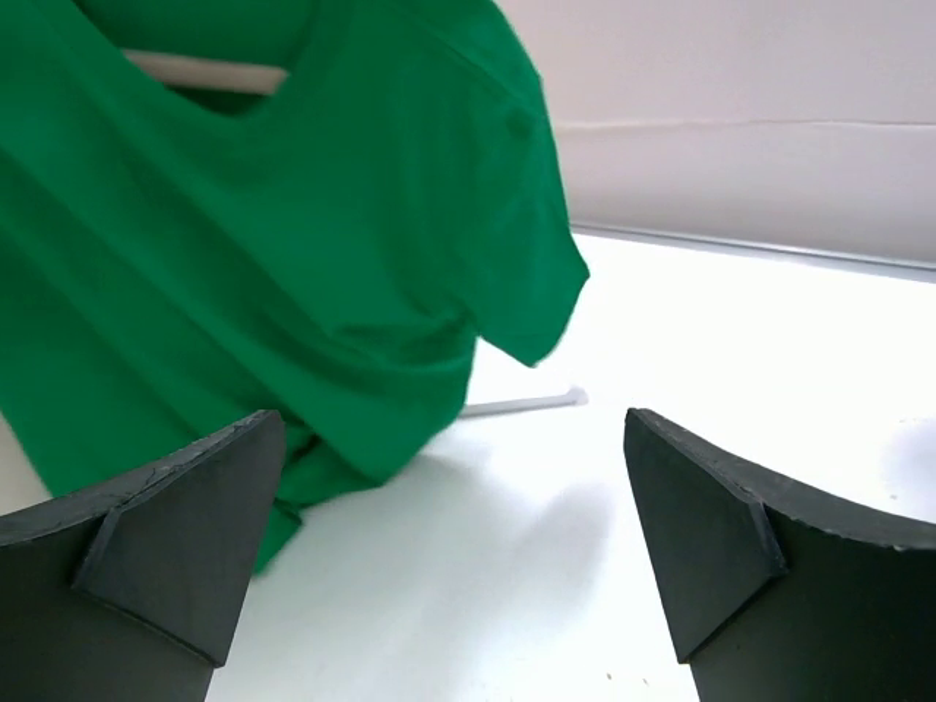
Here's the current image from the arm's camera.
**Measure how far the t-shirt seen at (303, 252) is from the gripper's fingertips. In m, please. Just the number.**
0.287

